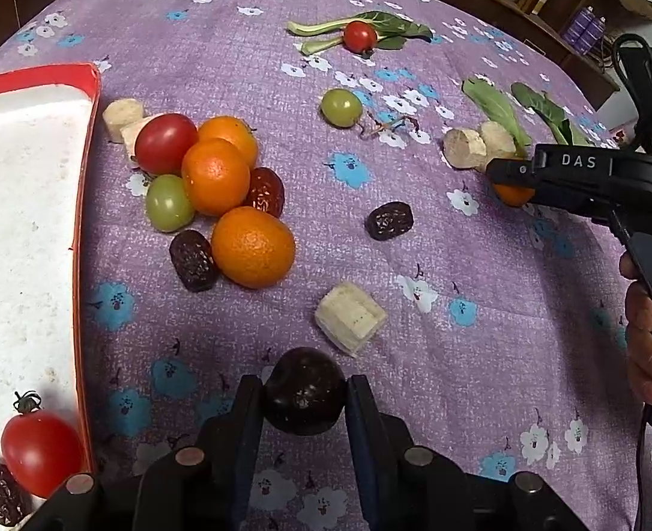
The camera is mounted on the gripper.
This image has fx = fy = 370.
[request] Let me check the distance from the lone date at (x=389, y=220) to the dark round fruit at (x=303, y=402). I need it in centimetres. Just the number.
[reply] 11.9
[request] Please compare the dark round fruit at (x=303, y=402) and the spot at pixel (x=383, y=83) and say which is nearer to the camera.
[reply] dark round fruit at (x=303, y=402)
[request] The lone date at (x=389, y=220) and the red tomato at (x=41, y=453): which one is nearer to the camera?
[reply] red tomato
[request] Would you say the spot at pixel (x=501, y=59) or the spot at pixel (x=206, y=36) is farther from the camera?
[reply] spot at pixel (x=501, y=59)
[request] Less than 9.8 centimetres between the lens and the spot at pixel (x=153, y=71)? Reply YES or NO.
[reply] NO
